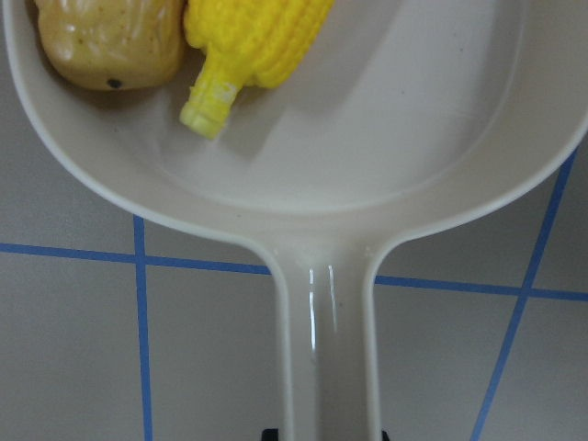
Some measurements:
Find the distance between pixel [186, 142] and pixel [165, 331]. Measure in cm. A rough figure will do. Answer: 33 cm
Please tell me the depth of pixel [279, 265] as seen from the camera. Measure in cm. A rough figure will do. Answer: 14 cm
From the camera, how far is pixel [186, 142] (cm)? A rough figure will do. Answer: 19 cm
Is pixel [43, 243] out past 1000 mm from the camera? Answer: No
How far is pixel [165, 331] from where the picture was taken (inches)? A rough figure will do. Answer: 19 in
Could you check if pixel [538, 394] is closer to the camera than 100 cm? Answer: Yes
